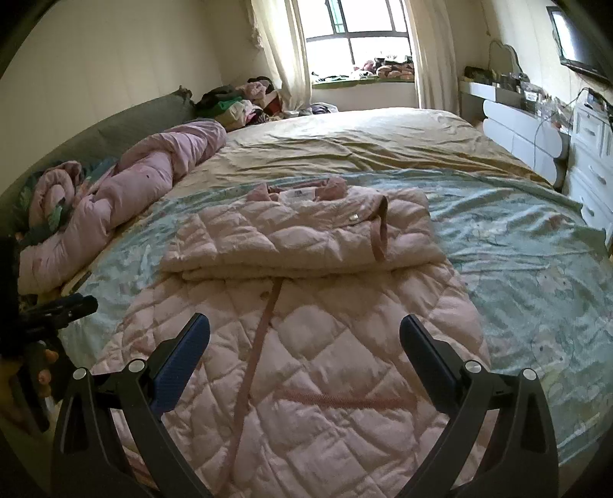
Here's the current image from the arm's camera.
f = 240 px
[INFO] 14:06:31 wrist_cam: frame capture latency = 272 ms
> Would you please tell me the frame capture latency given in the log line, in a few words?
272 ms
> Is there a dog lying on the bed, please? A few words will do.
No, there isn't.
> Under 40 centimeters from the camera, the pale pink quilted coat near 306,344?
Yes
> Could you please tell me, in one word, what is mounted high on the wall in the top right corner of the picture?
Television
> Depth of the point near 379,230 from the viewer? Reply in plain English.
Around 30.6 centimeters.
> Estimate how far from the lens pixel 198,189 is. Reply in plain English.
About 85.6 centimeters.
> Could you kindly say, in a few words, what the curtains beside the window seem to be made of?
Light-coloured fabric
